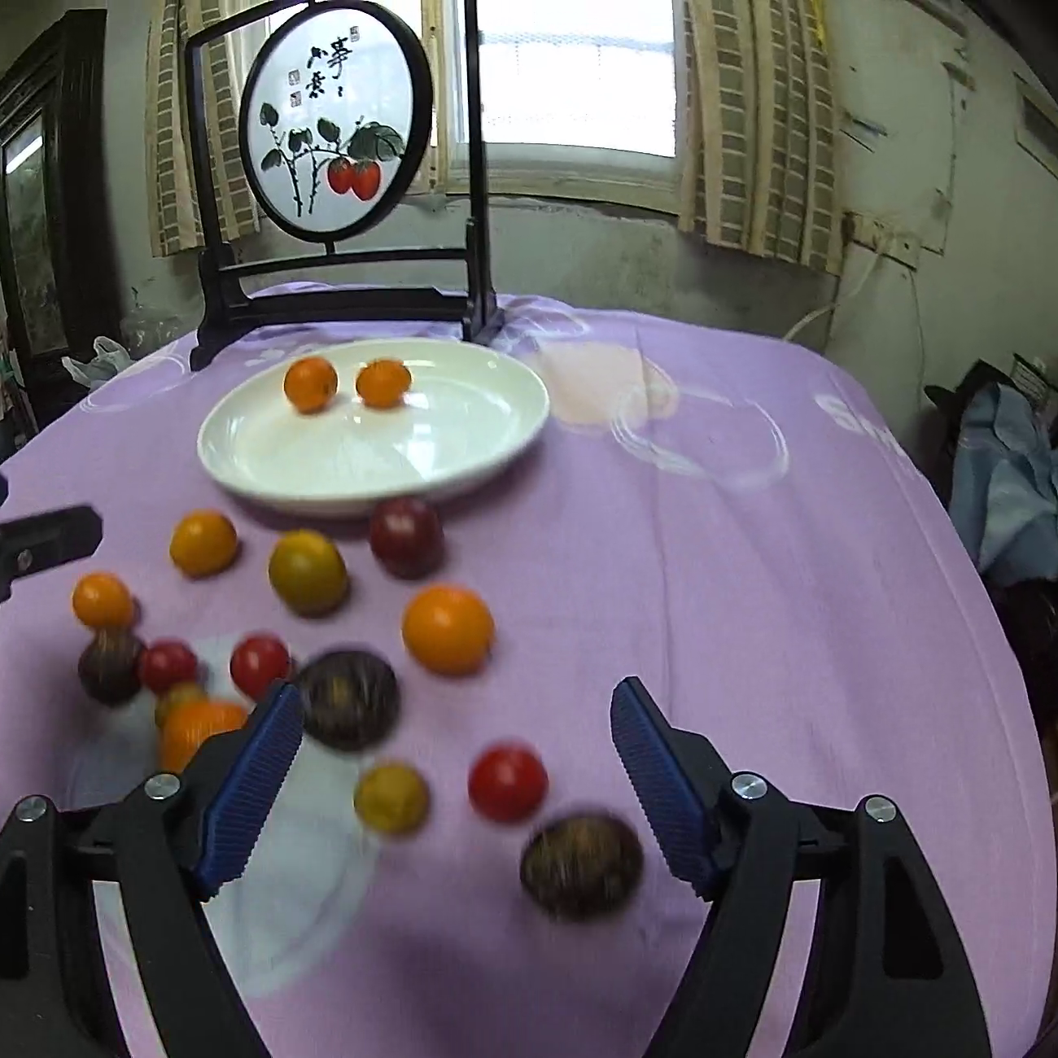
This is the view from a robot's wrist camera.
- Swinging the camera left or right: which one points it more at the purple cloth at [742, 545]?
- right
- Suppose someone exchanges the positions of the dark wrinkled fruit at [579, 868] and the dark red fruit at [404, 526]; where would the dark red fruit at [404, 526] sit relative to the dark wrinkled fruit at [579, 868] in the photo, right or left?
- right
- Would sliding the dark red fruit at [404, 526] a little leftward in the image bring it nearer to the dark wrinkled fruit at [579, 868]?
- no
